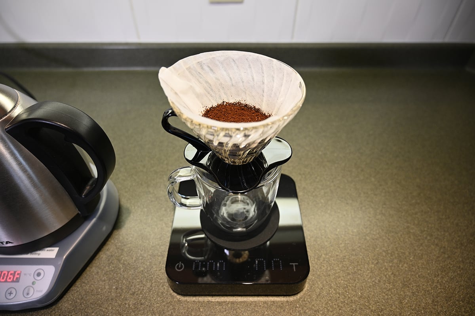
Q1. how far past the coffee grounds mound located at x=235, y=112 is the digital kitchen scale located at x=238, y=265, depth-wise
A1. 2.4 inches

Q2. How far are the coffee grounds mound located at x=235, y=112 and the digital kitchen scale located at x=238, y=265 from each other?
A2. 6.4 inches

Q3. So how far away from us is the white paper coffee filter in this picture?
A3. 12.2 inches

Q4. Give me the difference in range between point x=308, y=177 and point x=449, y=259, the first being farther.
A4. 3.6 inches

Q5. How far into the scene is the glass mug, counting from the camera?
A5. 15.8 inches

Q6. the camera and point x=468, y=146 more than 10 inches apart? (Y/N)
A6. Y

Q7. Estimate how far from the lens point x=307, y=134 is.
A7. 21.5 inches

